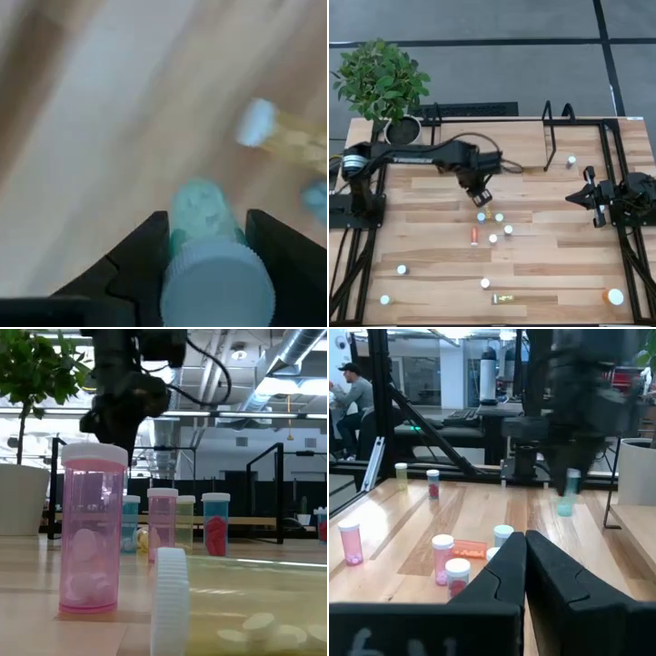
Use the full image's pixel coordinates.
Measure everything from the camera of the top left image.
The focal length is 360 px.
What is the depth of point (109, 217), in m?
0.224
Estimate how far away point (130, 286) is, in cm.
6.2
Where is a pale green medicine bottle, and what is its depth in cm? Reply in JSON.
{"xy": [201, 208], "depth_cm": 10.0}
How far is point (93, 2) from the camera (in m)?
0.194
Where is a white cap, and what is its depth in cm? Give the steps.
Pixel: (216, 291)
Edges: (161, 296), (274, 296)
Size in pixels = 274 − 161 = 113 px
True size ≈ 2.3 cm
Distance = focal length × true size / size in pixels = 360 × 2.3 / 113 = 7.3 cm
